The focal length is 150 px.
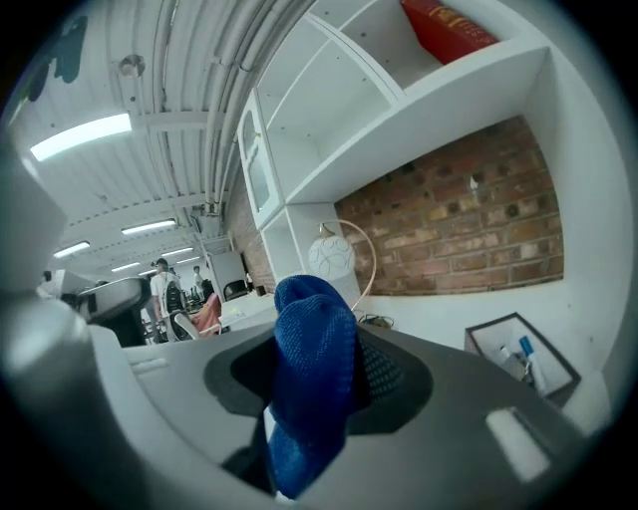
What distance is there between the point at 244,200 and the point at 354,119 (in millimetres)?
1800

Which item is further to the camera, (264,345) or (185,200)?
(185,200)

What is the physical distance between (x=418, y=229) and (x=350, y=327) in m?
0.522

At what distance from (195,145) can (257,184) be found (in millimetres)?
1983

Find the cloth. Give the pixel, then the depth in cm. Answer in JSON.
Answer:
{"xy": [313, 368], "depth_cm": 6.5}

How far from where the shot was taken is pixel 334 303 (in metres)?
0.091

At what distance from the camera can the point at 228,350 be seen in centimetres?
5.5

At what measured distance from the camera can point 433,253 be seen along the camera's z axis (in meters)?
0.442

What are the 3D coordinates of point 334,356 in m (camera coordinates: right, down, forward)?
(0.008, 0.054, 0.069)

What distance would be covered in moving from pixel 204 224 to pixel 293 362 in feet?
13.999

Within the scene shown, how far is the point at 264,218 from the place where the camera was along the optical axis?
1.983 ft

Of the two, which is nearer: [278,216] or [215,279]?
[278,216]

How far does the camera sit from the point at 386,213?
541 millimetres

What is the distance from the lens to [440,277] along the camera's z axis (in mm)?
437

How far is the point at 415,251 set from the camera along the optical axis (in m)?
0.490

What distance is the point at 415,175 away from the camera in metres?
0.423

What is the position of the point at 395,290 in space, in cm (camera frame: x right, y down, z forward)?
(32.6, 16.6, 58.5)

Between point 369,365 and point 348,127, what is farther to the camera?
point 348,127
